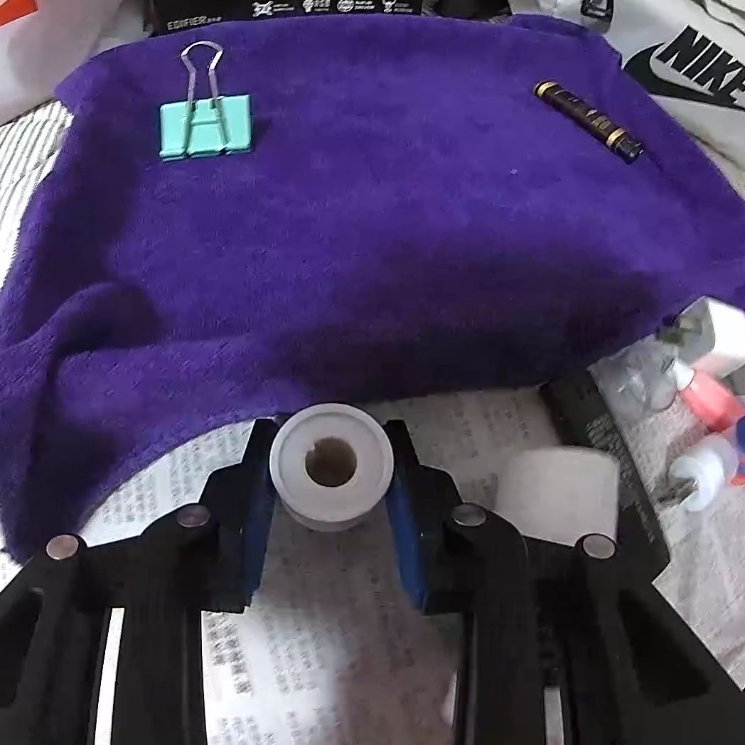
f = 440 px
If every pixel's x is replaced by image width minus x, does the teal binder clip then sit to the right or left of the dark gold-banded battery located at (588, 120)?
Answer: Right.
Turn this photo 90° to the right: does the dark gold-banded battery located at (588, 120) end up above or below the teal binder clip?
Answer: Below.
